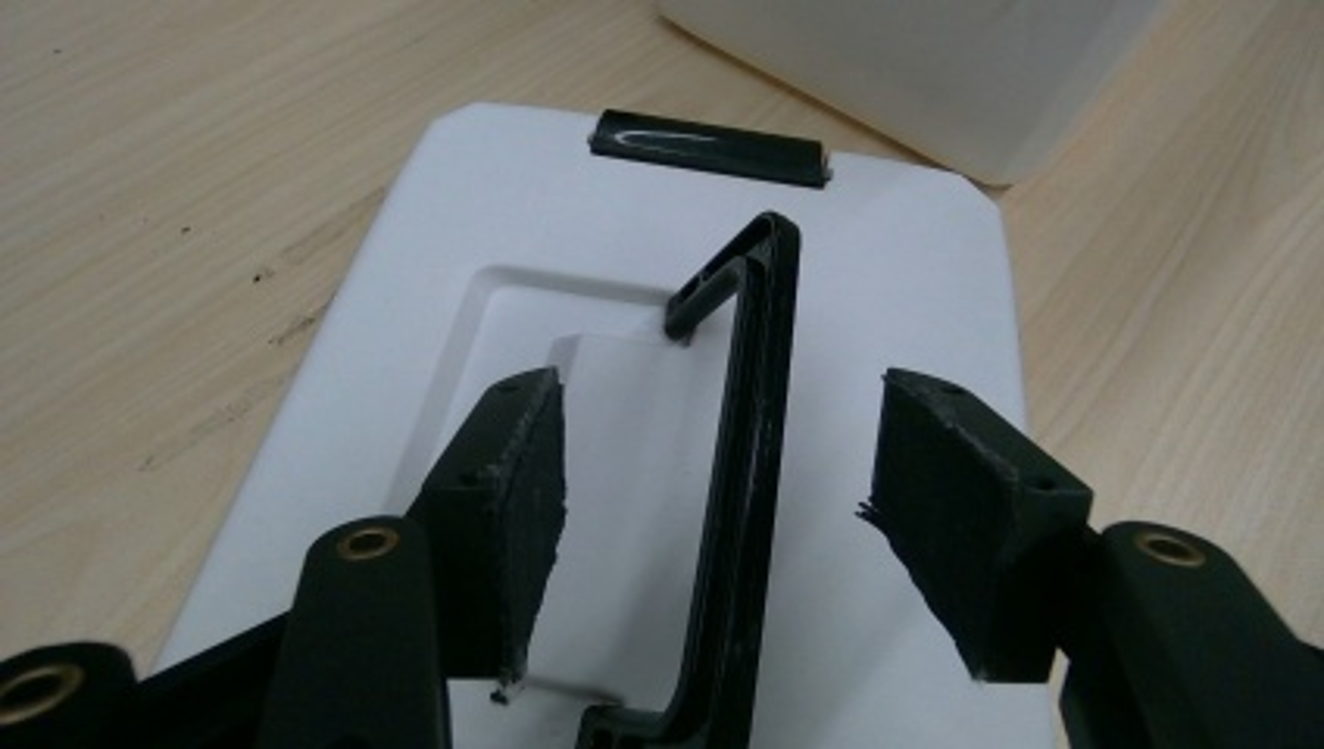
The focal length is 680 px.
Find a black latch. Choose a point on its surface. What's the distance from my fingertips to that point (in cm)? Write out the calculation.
Where the fingertips would meet: pixel (720, 420), depth ≈ 11.4 cm
Black latch: pixel (707, 148), depth ≈ 19.9 cm
Forward = object depth − fingertip depth = 19.9 − 11.4 = 8.5 cm
Right of the fingertips ≈ 0.4 cm
Down from the fingertips ≈ -7.4 cm
Total distance = √(forward² + right² + down²) = √(8.5² + 0.4² + (-7.4)²) = 11.3 cm
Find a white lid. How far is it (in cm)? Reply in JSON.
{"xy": [516, 204], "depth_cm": 19.1}
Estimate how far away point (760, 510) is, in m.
0.105
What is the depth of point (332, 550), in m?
0.066
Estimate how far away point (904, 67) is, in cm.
21.1
